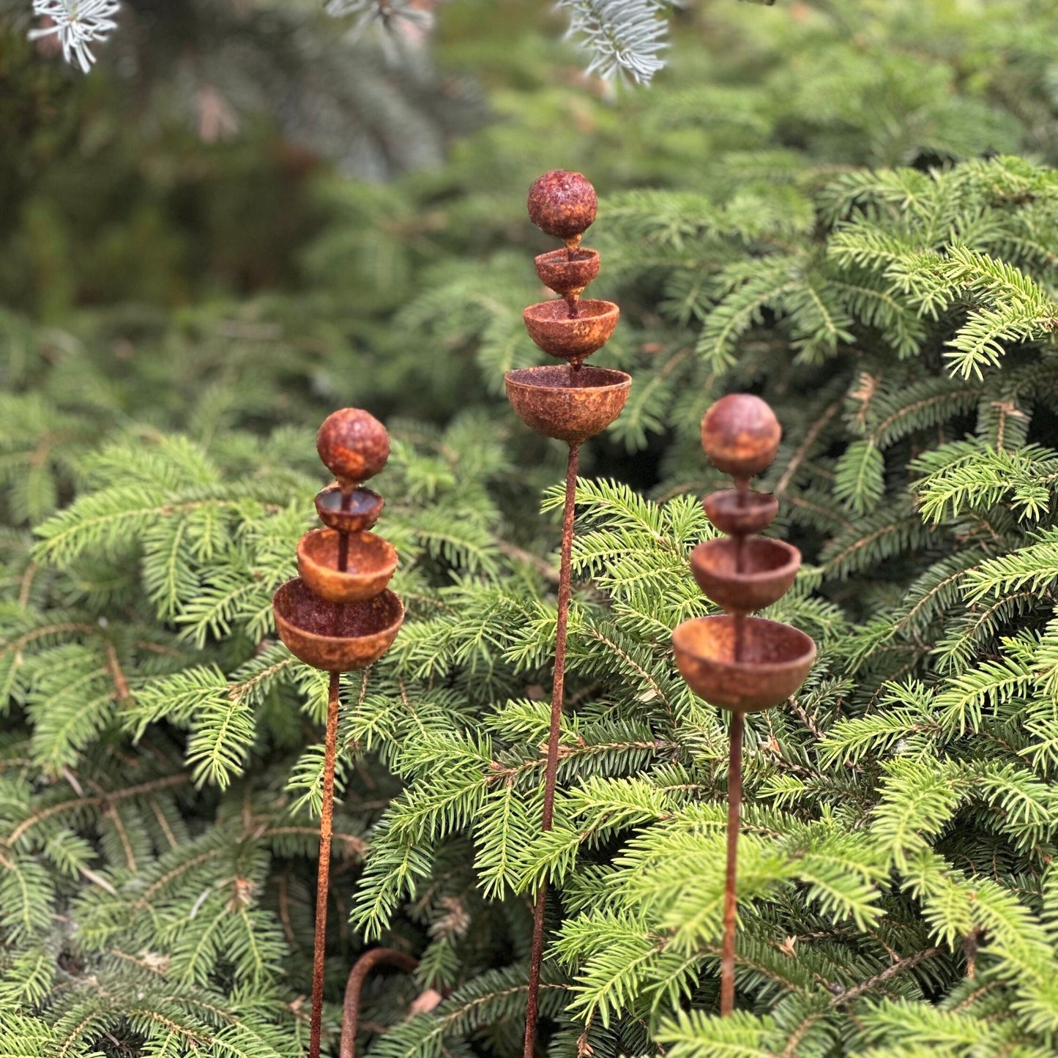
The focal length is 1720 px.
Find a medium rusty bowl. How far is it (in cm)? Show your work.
Pixel: (747, 675)
Endpoints: (675, 654), (810, 668)
Apparent span = sqrt((810 - 675)^2 + (668 - 654)^2) = 136 px
Actual span: about 7.6 cm
Depth = focal length * actual span / apparent span = 1720 * 7.6 / 136 = 96.1 cm
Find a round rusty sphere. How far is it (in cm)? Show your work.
Pixel: (741, 435)
Endpoints: (732, 394), (749, 477)
Apparent span = sqrt((749 - 732)^2 + (477 - 394)^2) = 85 px
Actual span: about 4.7 cm
Depth = focal length * actual span / apparent span = 1720 * 4.7 / 85 = 95.1 cm
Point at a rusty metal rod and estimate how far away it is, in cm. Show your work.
Pixel: (731, 869)
Endpoints: (725, 1017), (737, 712)
Apparent span = sqrt((737 - 725)^2 + (1017 - 712)^2) = 305 px
Actual span: about 17.5 cm
Depth = focal length * actual span / apparent span = 1720 * 17.5 / 305 = 98.7 cm
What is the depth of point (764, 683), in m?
0.943
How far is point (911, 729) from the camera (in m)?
1.133
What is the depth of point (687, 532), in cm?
122.0
